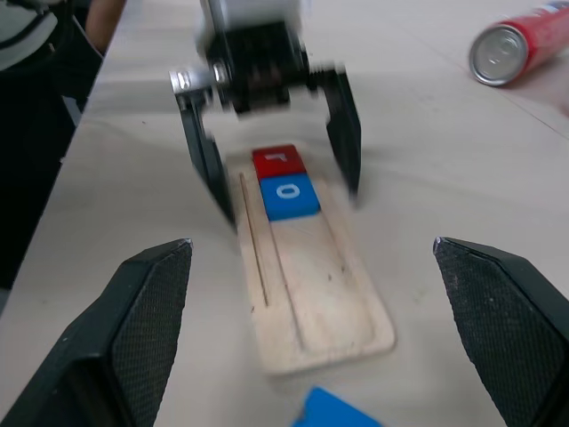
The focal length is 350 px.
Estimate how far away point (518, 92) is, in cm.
29.6
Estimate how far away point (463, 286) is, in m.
0.086
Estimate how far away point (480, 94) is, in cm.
29.7
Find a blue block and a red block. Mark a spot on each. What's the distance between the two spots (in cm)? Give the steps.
Blue block: at (289, 196), depth ≈ 20.6 cm
Red block: at (273, 160), depth ≈ 23.1 cm
Difference in the image plane ≈ 2.7 cm
Depth difference = 23.1 - 20.6 = 2.5 cm
Total distance = sqrt(difference in the image plane^2 + depth difference^2) = sqrt(2.7^2 + 2.5^2) = 3.7 cm
